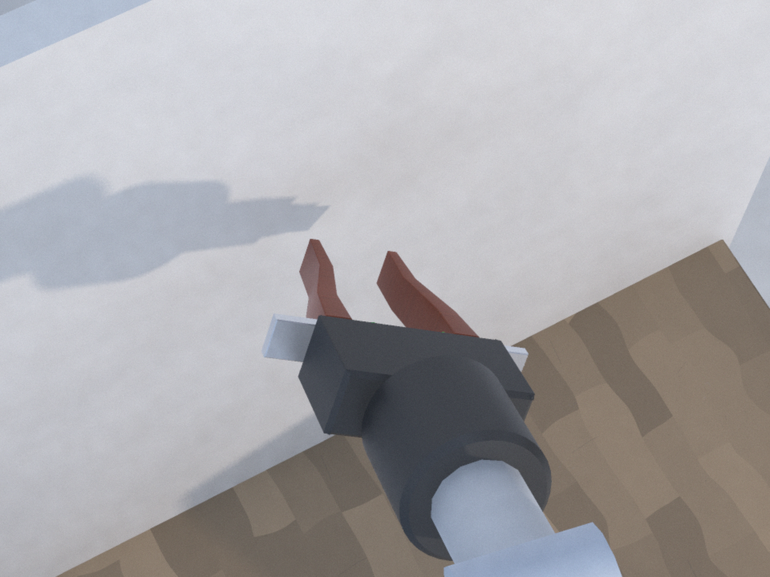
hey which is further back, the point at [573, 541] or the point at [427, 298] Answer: the point at [427, 298]
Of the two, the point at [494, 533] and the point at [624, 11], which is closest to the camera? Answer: the point at [494, 533]
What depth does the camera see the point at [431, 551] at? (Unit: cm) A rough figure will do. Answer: 79 cm
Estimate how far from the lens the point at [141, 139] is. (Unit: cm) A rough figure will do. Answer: 82 cm
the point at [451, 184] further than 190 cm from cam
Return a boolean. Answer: false
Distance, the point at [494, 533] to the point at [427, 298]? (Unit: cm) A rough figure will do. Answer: 20 cm
